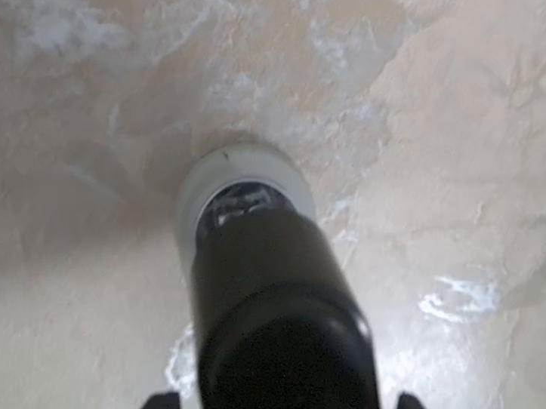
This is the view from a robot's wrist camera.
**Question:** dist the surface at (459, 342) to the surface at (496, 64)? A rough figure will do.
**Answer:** ~8 centimetres

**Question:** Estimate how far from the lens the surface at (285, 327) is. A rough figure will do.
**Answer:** ~7 centimetres

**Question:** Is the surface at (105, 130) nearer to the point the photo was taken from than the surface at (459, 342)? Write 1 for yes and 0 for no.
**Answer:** 1

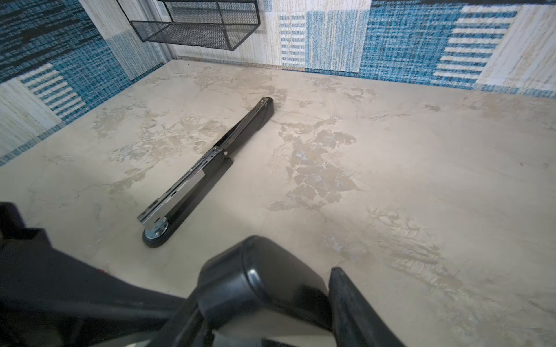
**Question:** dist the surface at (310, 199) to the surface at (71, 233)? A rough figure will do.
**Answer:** ~33 centimetres

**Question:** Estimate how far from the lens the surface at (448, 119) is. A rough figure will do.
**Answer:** ~31 centimetres

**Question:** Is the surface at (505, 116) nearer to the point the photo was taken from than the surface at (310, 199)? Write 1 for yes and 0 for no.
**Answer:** 0

